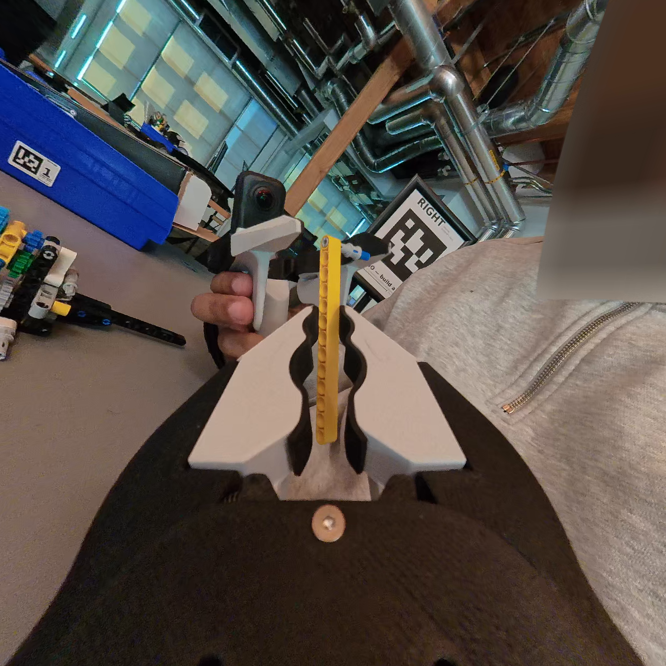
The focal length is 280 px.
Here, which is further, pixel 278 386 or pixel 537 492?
pixel 278 386

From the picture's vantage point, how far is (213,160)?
2665 mm

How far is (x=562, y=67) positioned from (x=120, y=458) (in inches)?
105.63

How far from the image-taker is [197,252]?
6.894 ft

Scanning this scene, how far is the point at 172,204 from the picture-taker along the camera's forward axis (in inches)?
15.72

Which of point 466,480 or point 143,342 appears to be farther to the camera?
point 143,342

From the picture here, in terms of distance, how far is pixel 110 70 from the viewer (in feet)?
15.798

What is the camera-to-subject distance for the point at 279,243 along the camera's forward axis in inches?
5.58

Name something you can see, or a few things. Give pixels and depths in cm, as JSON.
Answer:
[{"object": "partly built model", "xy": [32, 274], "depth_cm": 16.9}, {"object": "desk", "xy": [108, 414], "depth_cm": 17.0}, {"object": "blue bin", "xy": [108, 187], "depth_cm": 36.8}, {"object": "yellow beam", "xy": [327, 339], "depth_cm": 13.6}]

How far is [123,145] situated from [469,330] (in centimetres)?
50.9

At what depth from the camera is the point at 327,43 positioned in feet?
11.447

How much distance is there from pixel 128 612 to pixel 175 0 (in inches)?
281.80

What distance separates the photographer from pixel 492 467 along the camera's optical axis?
6.3 cm

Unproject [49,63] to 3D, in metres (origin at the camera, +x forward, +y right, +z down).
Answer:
(4.077, -4.133, -3.925)

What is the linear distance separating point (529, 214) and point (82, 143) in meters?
3.521

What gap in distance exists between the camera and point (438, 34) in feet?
6.944

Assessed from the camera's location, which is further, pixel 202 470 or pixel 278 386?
pixel 278 386

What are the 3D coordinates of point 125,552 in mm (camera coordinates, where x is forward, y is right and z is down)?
(50, -37, 39)
